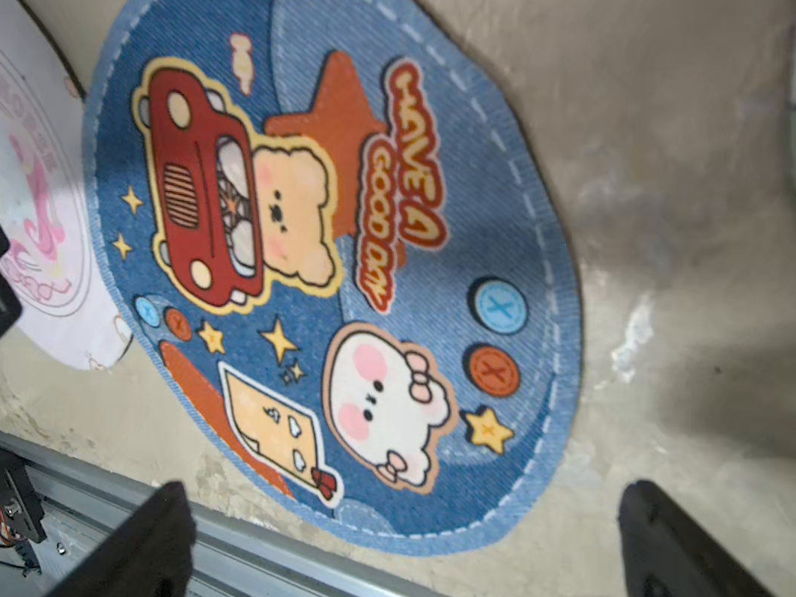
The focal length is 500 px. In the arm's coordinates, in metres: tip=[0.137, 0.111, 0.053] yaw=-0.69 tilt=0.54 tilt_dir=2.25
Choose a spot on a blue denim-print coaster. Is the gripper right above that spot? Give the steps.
Blue denim-print coaster: at (334, 259)
Where the gripper would land: (493, 389)
Gap right in the image ≈ -0.050 m
Gap up in the image ≈ 0.024 m
Image right, in the arm's axes = (cos(yaw), sin(yaw)) = (cos(-0.69), sin(-0.69)) = (0.771, -0.637)
Image up, in the arm's axes = (-sin(yaw), cos(yaw)) = (0.637, 0.771)
Move = gap right × image right + gap up × image up = -0.050 × (0.771, -0.637) + 0.024 × (0.637, 0.771) = (-0.023, 0.050) m
Target = tip + move = (0.137, 0.111) + (-0.023, 0.050) = (0.114, 0.161) m
Distance to move = √((-0.023)² + 0.050²) = 0.055 m
Lined up (within 0.02 m)? 0.055 ≥ 0.02, so no
